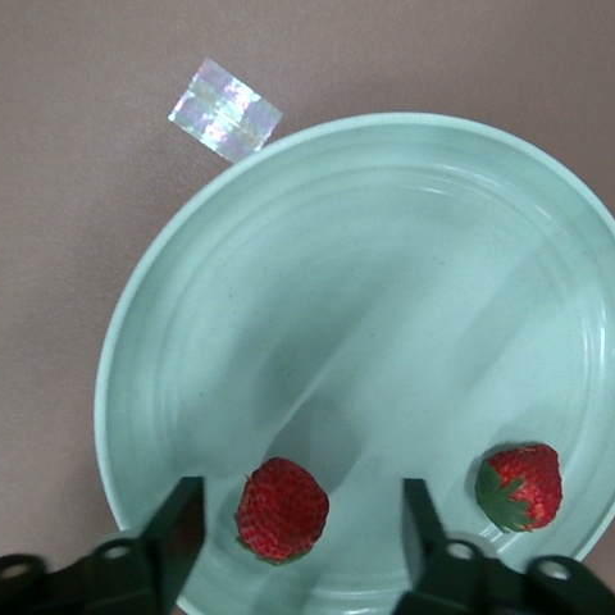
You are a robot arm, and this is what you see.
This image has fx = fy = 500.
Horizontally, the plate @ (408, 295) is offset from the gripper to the right.
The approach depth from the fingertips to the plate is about 0.9 inches.
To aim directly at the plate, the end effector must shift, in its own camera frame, up.
